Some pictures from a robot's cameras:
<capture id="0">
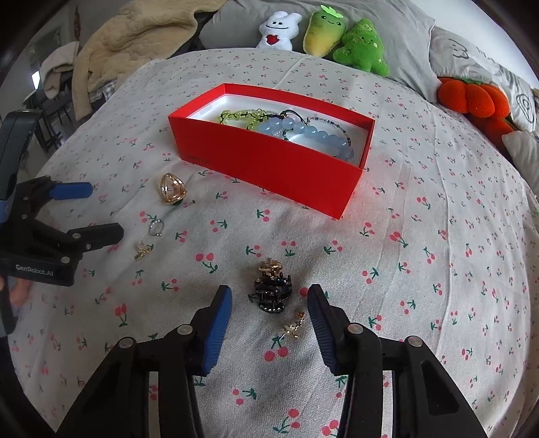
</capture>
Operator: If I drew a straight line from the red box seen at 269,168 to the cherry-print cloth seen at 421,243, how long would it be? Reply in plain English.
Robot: Roughly 14.6cm in a straight line.
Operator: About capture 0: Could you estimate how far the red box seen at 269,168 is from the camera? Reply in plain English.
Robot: Somewhere near 15.6cm.
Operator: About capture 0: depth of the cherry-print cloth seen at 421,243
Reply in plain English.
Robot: It's about 14.9cm away.
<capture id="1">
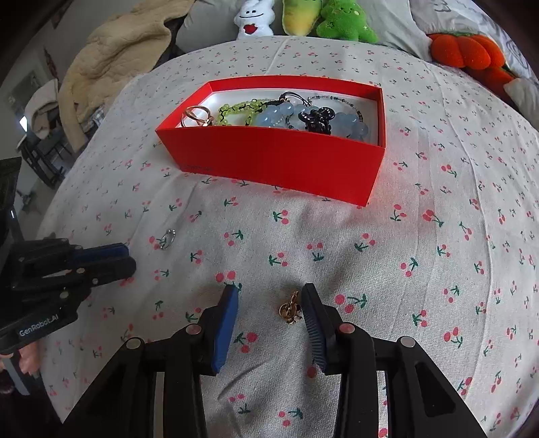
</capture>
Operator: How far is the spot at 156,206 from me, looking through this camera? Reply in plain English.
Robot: 16.8cm or so.
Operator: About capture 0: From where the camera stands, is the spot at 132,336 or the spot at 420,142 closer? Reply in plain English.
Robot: The spot at 132,336 is nearer the lens.
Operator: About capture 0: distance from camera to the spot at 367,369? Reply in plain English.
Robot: 5.3cm from the camera.
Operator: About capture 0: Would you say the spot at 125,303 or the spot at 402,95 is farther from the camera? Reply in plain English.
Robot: the spot at 402,95
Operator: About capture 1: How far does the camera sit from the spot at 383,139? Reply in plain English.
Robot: Roughly 9.4cm.
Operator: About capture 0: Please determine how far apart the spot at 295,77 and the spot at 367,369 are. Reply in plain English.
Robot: Approximately 42.2cm.
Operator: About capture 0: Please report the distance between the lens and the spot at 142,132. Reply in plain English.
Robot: Close to 21.8cm.
